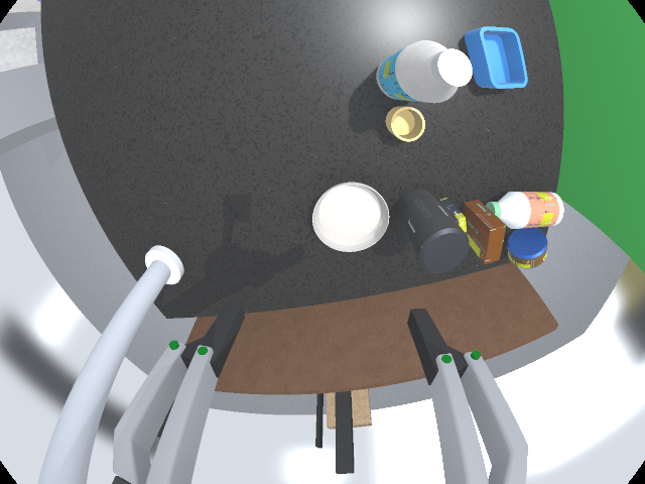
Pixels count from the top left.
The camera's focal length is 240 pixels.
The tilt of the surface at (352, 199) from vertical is 90°.
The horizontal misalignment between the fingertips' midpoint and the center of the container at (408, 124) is 12 centimeters.
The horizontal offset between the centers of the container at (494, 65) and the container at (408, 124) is 18 centimeters.
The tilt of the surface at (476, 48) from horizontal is 90°.
